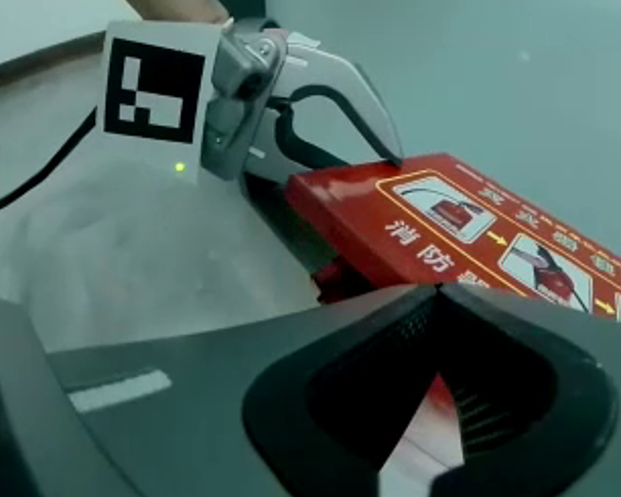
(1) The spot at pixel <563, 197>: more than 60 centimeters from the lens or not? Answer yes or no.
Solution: no
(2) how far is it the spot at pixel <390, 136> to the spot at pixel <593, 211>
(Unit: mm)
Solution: Straight-line distance, the spot at pixel <390, 136> to the spot at pixel <593, 211>: 333 millimeters.
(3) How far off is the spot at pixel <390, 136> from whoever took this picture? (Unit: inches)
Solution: The z-distance from the camera to the spot at pixel <390, 136> is 7.4 inches.
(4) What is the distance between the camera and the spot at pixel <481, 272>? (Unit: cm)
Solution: From the viewpoint of this photo, the spot at pixel <481, 272> is 14.0 centimeters away.
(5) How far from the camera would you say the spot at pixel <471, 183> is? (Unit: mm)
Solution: The estimated depth of the spot at pixel <471, 183> from the camera is 203 millimeters.
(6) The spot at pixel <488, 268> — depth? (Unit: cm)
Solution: The distance from the camera to the spot at pixel <488, 268> is 14.2 centimeters.
